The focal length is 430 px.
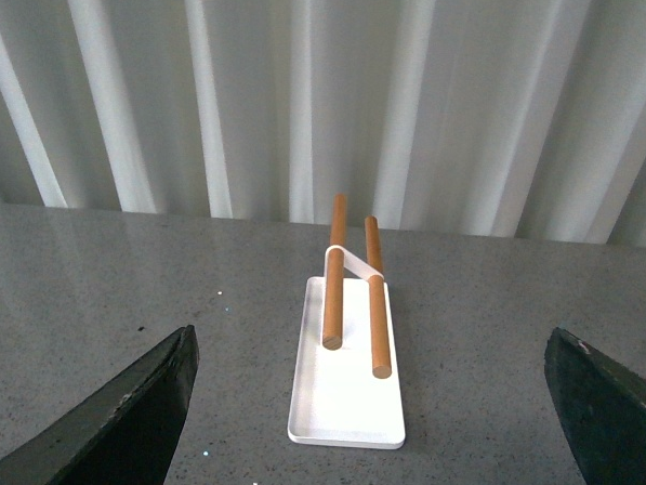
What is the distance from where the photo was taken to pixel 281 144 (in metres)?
0.708

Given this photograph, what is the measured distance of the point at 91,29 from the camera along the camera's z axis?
591 mm

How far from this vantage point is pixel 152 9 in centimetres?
61.2

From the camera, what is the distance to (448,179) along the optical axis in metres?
0.723

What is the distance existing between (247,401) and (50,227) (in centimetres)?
50.5

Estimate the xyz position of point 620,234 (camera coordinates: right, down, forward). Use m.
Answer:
(0.538, -0.015, 0.770)

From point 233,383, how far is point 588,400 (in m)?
0.400

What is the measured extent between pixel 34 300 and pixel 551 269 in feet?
2.388

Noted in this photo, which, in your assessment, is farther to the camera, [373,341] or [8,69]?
[8,69]

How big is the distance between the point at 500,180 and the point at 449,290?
0.213 metres

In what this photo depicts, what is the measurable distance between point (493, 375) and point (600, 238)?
0.437 metres

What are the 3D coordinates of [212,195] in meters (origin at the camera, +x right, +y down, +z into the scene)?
(-0.188, -0.080, 0.741)

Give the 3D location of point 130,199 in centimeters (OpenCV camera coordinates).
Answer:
(-33.5, -7.4, 75.5)

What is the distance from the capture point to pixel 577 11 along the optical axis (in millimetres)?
548

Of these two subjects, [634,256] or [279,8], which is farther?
[634,256]

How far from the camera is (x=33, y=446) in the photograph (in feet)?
0.205

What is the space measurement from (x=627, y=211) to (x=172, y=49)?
795 millimetres

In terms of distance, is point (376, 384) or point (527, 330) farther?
point (527, 330)

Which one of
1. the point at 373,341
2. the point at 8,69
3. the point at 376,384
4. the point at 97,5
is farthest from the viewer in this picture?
the point at 8,69

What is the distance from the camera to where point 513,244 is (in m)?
0.718

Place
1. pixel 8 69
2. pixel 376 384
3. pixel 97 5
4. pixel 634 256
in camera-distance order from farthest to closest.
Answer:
1. pixel 634 256
2. pixel 8 69
3. pixel 97 5
4. pixel 376 384

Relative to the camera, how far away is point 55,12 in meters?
0.624

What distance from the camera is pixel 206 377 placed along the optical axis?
446mm
